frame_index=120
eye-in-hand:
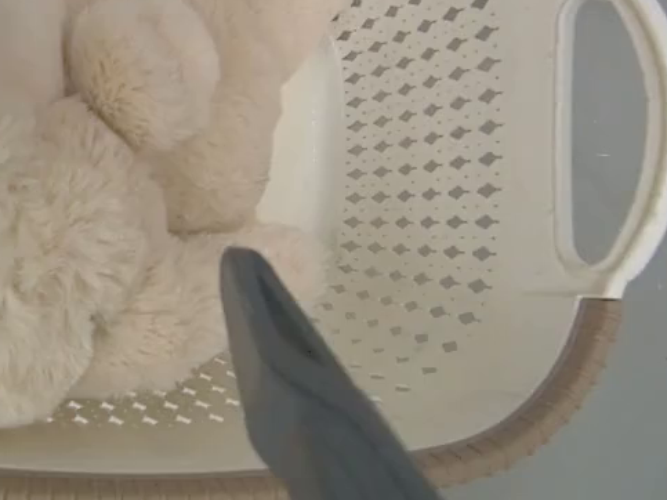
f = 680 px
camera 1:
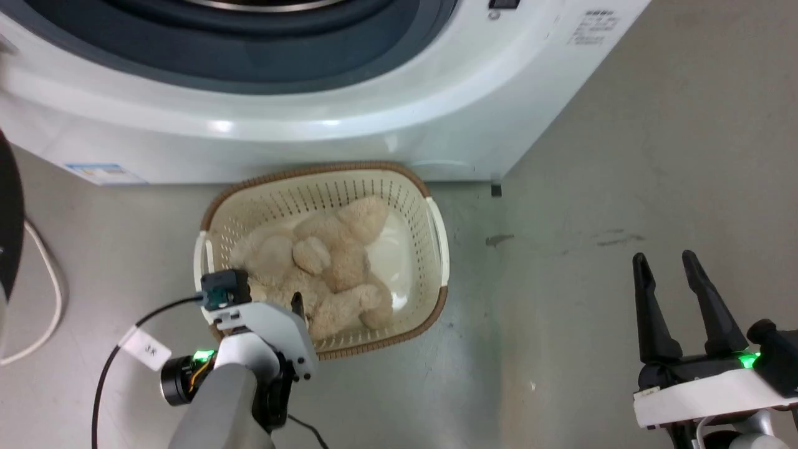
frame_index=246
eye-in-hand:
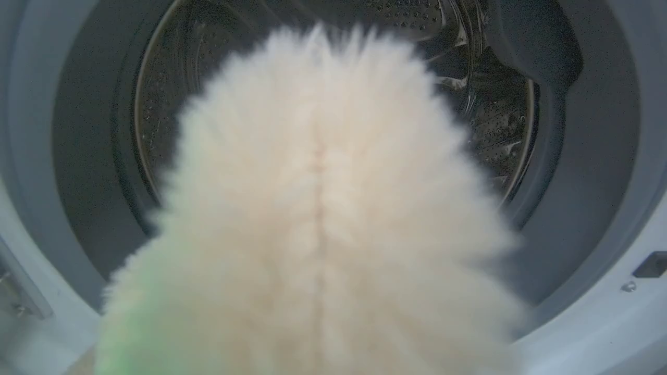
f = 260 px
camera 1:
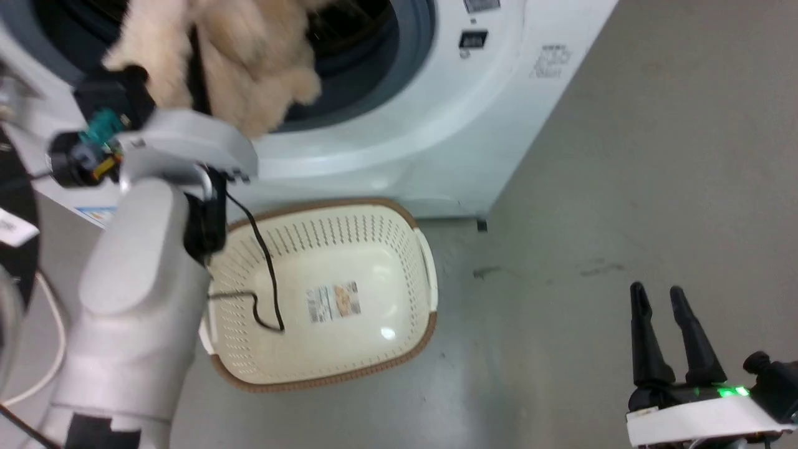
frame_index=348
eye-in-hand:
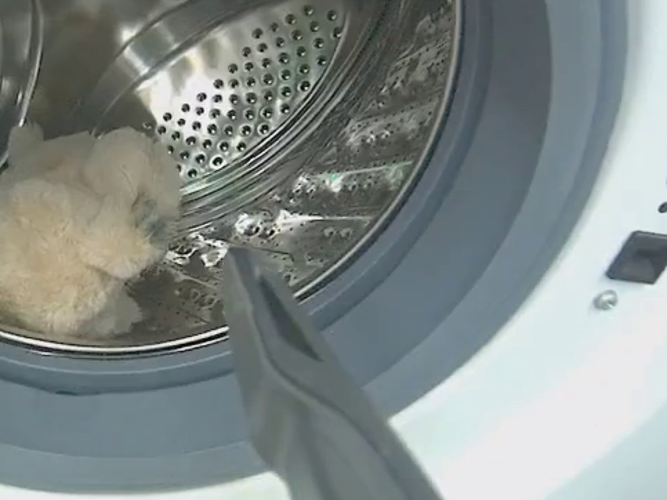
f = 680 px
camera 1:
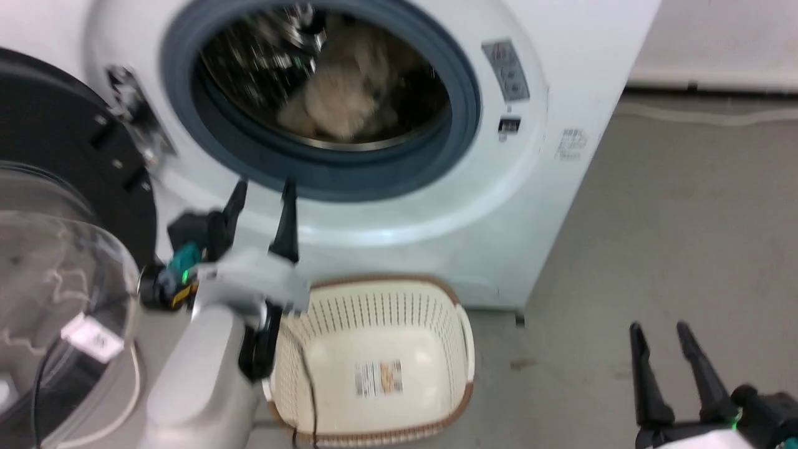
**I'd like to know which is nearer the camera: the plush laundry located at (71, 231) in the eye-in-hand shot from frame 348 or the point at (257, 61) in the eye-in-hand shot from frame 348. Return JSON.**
{"value": "plush laundry located at (71, 231) in the eye-in-hand shot from frame 348"}

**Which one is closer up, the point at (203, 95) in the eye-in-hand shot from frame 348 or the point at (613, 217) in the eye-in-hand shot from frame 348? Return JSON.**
{"value": "point at (613, 217) in the eye-in-hand shot from frame 348"}

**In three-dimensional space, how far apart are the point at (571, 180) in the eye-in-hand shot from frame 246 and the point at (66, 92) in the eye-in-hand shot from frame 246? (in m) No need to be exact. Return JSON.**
{"value_m": 0.27}

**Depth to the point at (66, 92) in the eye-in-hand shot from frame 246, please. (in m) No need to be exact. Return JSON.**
{"value_m": 0.09}

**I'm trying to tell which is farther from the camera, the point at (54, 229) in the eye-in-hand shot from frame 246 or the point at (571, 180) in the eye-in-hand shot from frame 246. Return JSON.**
{"value": "point at (571, 180) in the eye-in-hand shot from frame 246"}

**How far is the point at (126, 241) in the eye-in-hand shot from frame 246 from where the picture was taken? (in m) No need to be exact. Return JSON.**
{"value_m": 0.15}

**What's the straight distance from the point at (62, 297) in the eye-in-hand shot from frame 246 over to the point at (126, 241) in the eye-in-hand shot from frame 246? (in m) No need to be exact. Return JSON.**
{"value_m": 0.06}

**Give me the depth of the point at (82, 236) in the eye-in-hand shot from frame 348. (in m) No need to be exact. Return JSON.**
{"value_m": 0.39}

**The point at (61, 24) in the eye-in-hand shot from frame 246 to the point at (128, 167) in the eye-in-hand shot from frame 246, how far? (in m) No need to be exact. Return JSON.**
{"value_m": 0.09}

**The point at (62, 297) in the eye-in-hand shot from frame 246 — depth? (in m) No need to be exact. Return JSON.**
{"value_m": 0.15}

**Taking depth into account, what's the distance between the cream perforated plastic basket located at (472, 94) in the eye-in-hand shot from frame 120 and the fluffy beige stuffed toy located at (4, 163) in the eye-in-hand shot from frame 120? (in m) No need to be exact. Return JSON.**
{"value_m": 0.22}

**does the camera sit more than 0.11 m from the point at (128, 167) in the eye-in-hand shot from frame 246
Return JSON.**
{"value": true}

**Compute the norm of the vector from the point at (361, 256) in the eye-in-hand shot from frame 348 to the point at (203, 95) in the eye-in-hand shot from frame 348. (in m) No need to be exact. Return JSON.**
{"value_m": 0.32}

